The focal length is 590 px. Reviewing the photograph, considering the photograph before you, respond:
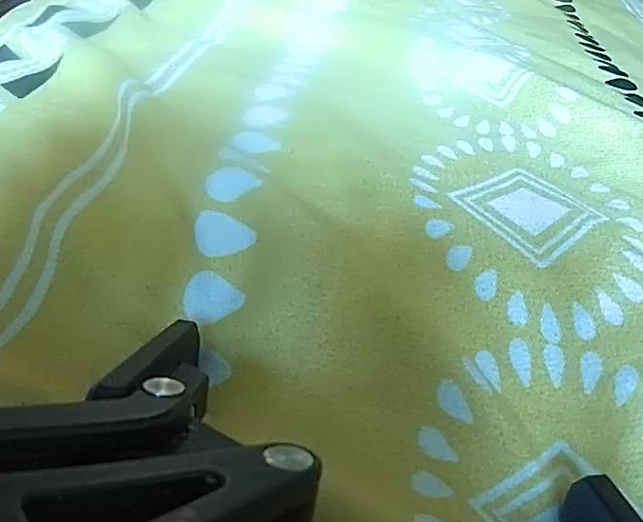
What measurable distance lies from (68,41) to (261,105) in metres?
0.168

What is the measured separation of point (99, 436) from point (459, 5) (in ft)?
1.217

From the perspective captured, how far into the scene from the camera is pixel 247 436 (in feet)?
0.386

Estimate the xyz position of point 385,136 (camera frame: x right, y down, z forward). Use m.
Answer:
(0.023, -0.046, 0.210)

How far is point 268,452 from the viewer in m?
0.088

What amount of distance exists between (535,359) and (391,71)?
16.9cm

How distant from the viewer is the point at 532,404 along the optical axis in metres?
0.123

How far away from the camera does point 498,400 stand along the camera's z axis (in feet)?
0.407

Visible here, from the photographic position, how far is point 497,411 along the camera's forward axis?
12.2 centimetres

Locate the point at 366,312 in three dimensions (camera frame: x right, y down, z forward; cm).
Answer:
(1.1, 1.3, 14.3)

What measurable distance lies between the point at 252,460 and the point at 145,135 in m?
0.162

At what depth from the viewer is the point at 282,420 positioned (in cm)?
12.1

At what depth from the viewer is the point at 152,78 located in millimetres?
259

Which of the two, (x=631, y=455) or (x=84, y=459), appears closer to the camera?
(x=84, y=459)

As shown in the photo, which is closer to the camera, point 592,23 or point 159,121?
point 159,121

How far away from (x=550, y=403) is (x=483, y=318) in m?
0.029

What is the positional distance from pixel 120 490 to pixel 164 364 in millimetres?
43

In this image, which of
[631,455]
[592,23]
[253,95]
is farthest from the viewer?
[592,23]

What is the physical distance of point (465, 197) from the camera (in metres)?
0.182

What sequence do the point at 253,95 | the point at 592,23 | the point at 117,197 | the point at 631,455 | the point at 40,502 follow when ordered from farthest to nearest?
the point at 592,23 → the point at 253,95 → the point at 117,197 → the point at 631,455 → the point at 40,502

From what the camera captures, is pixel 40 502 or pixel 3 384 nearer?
pixel 40 502

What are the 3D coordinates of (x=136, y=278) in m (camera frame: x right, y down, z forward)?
(-0.050, 0.004, 0.152)

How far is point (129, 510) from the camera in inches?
2.78
